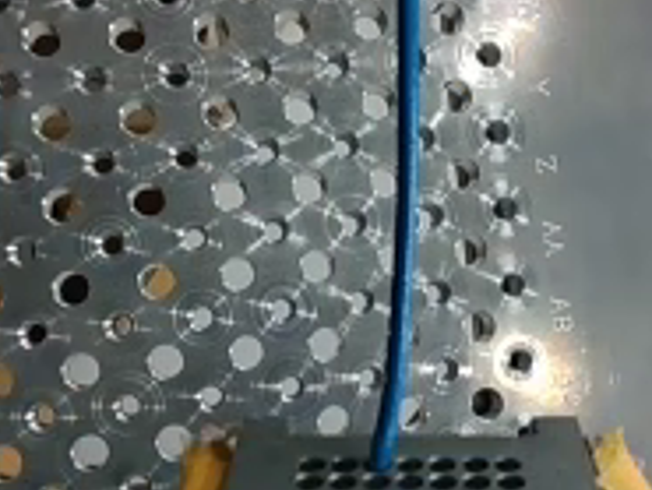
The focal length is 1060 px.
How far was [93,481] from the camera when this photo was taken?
25.8 centimetres

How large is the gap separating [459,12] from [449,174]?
0.136 ft

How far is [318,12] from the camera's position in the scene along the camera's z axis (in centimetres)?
27.2

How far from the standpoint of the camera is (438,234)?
27.2cm

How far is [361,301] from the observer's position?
270 millimetres

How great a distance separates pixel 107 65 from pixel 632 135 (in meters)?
0.135

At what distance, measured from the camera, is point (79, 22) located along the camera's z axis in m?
0.265

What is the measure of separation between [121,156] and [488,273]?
9.6cm

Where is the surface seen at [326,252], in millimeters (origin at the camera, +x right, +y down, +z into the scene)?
(0, 2, 268)

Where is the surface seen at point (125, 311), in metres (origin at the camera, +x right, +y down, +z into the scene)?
(-0.049, 0.016, 0.262)

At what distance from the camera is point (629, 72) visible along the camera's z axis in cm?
28.1

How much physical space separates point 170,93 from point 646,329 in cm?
13.7

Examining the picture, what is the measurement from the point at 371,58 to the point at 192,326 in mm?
81

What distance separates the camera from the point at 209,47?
26.9 cm

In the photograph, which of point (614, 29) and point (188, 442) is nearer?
point (188, 442)

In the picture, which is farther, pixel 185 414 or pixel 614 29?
pixel 614 29

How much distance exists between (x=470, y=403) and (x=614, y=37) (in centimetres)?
10.4

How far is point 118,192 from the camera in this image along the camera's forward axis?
0.263m

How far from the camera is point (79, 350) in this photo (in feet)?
0.852

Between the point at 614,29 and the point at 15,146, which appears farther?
the point at 614,29

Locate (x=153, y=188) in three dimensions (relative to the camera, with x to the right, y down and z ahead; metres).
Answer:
(-0.042, -0.014, 0.266)
